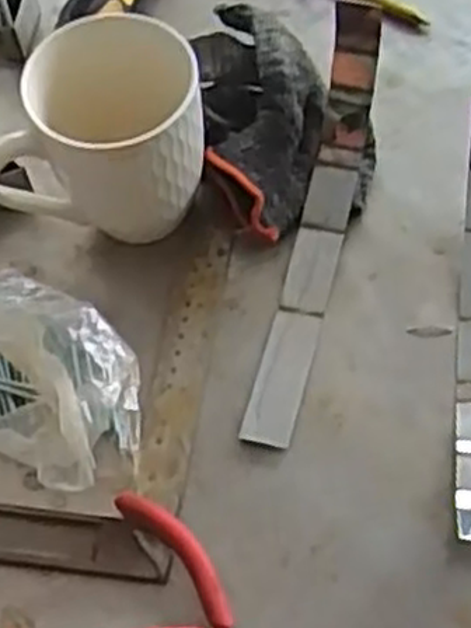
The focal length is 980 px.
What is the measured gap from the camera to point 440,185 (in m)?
0.563

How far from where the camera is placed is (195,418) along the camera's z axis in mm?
508

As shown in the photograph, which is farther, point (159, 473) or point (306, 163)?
point (306, 163)

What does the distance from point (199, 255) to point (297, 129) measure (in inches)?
3.51

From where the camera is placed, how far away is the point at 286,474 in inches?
19.24

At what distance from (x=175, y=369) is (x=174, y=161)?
0.357ft

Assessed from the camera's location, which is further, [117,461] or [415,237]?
[415,237]

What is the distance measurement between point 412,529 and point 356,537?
28mm

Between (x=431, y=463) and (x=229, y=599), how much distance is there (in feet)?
0.393

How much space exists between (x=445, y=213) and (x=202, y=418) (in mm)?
181

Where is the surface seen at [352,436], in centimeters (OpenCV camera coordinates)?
(6.0, 6.3, 49.6)

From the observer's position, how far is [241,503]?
48.2cm

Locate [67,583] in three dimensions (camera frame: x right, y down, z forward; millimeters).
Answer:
(-80, 130, 477)

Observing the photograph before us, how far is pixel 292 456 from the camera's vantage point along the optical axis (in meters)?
0.493

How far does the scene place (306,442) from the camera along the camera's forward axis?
0.496 metres

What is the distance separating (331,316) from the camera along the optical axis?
0.534 meters

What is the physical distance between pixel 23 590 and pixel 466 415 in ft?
0.770

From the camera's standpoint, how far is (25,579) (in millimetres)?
479

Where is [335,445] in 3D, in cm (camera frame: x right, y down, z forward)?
(5.1, 6.7, 49.5)

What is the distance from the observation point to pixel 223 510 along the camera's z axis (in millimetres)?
481

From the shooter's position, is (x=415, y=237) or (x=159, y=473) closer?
(x=159, y=473)
